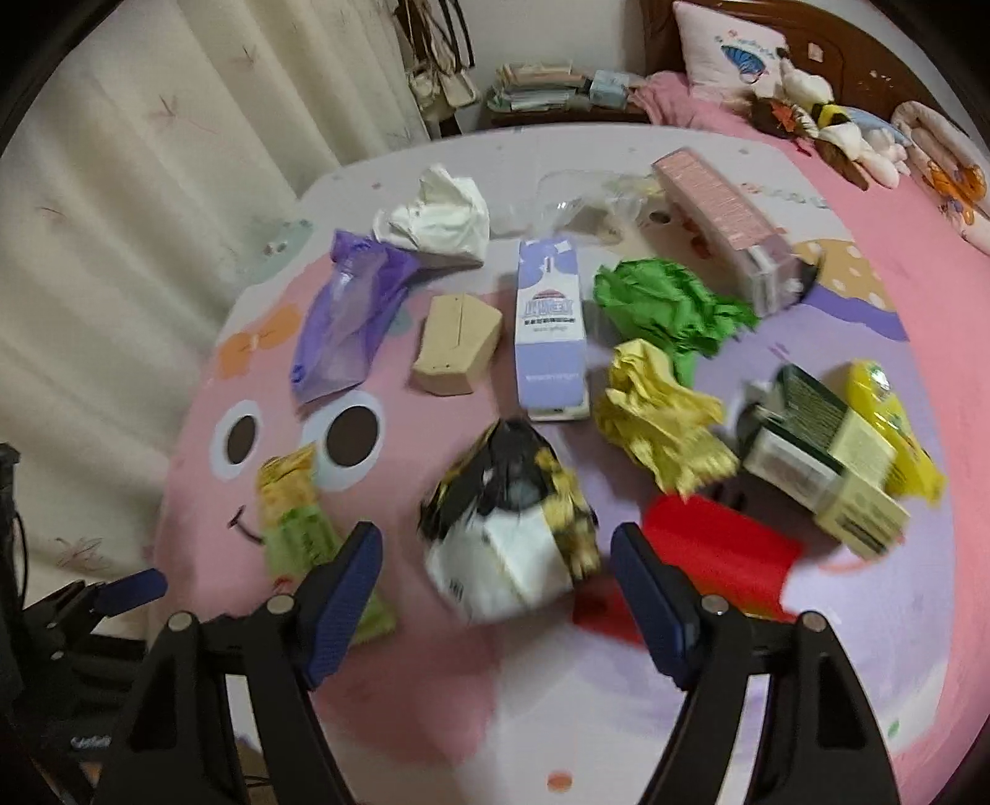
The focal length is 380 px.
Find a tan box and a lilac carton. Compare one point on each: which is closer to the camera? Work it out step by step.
Tan box: pixel (458, 347), depth ~ 20.6 cm
Lilac carton: pixel (551, 329), depth ~ 18.3 cm
Compare the depths: 18.3 < 20.6
Closer to the camera: lilac carton
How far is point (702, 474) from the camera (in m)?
0.143
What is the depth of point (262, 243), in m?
0.379
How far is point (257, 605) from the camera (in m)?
0.193
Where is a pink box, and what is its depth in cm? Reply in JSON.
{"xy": [724, 217], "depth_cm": 17.8}
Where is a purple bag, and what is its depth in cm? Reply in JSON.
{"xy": [347, 322], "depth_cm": 19.5}
